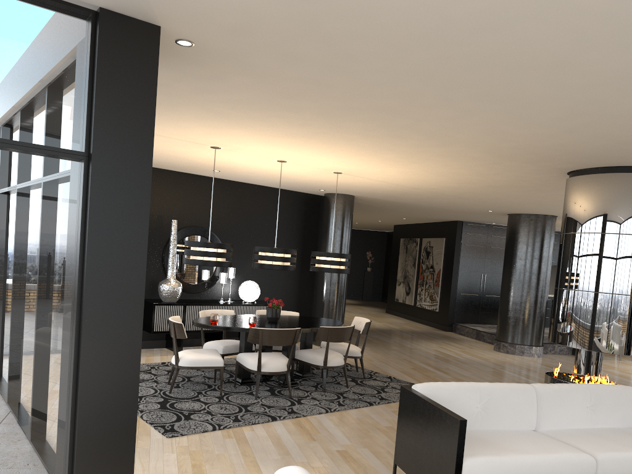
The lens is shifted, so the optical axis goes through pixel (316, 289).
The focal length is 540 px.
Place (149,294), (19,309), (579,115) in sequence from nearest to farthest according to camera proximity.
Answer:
(19,309), (579,115), (149,294)

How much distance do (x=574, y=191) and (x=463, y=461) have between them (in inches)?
146

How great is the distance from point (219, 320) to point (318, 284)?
3.59 metres

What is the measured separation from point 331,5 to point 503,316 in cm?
929

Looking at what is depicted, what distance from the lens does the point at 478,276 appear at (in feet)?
44.3

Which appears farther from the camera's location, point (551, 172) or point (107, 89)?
point (551, 172)

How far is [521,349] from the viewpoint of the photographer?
415 inches

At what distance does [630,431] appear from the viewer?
4.15 m

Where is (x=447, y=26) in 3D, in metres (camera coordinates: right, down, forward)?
(0.61, -1.21, 2.51)

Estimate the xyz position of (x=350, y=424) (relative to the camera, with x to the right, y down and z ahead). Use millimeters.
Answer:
(343, 1333, 5353)

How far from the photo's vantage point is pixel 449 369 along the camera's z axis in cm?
860

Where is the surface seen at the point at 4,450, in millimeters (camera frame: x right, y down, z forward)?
(-1522, 788, 2657)

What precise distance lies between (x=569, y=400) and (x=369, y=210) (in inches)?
344

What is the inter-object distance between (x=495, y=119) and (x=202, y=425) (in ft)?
11.6

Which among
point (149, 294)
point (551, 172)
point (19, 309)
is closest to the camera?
point (19, 309)

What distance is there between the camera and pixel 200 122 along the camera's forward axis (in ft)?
16.1

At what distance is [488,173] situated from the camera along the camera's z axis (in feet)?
20.9

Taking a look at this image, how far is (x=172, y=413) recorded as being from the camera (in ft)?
17.0

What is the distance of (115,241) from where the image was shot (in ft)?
9.04

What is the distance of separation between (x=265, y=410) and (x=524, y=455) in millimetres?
2845

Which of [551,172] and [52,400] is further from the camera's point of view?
[551,172]

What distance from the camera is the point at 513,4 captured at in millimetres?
2254

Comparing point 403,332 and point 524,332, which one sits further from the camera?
point 403,332
